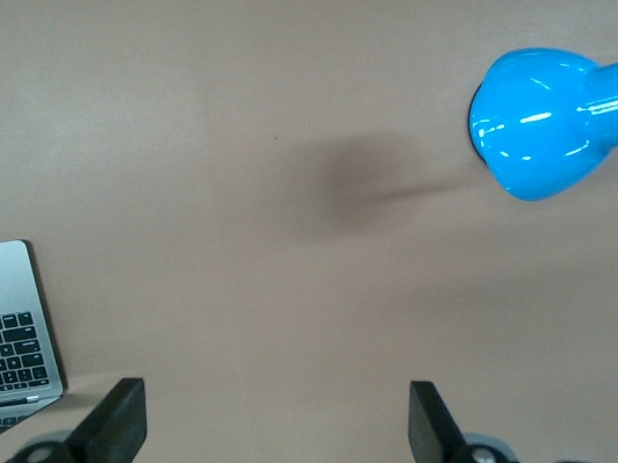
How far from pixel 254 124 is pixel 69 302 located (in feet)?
1.08

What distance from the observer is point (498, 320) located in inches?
23.68

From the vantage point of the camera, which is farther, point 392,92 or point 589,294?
point 589,294

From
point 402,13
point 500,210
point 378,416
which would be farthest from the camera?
point 378,416

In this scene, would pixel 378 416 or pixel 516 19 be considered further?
pixel 378 416

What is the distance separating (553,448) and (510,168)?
1.652ft

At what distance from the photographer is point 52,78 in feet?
1.75

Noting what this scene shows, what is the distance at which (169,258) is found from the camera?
573 mm

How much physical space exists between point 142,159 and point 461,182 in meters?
0.40

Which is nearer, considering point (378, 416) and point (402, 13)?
point (402, 13)

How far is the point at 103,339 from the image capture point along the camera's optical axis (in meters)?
0.59

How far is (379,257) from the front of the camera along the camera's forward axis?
1.909 ft

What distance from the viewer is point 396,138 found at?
558 mm

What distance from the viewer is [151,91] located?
54.0 centimetres

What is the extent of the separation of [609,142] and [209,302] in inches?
18.25

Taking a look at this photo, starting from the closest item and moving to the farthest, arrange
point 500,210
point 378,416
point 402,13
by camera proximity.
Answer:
point 402,13
point 500,210
point 378,416

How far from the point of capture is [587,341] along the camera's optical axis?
24.02 inches

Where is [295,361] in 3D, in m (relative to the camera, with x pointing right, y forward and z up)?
(-0.018, 0.601, -0.173)

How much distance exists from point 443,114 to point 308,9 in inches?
8.14

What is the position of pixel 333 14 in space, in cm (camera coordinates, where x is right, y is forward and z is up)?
(3.0, 53.2, 26.0)

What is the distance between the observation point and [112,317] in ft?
1.91

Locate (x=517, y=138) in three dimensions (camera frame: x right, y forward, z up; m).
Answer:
(0.153, 0.327, 0.068)

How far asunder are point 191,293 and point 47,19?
370mm
